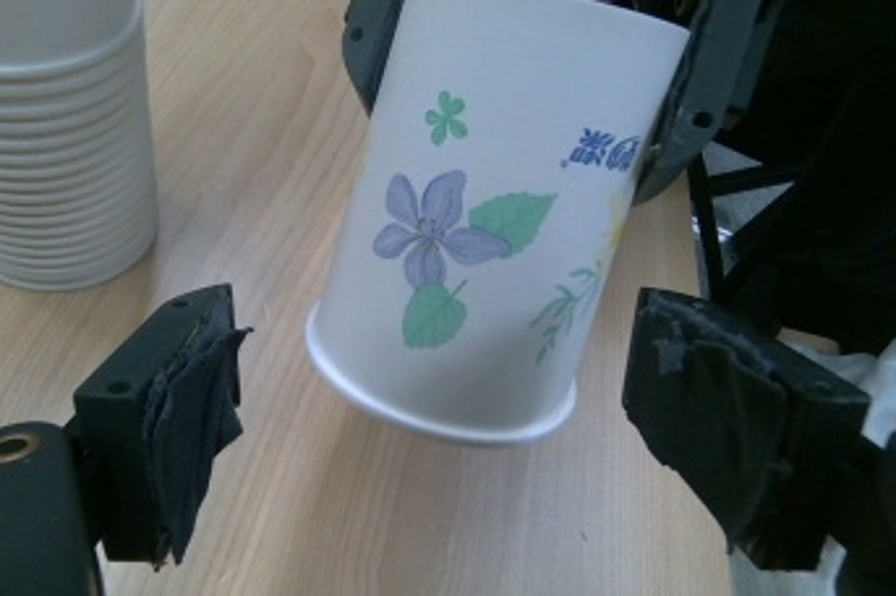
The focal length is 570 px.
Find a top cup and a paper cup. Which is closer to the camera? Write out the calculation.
Top cup: pixel (19, 40), depth ≈ 13.6 cm
Paper cup: pixel (523, 84), depth ≈ 9.3 cm
Comparison: 9.3 < 13.6
Answer: paper cup
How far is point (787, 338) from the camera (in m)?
0.341
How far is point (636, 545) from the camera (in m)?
0.218
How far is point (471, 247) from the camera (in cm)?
10.4
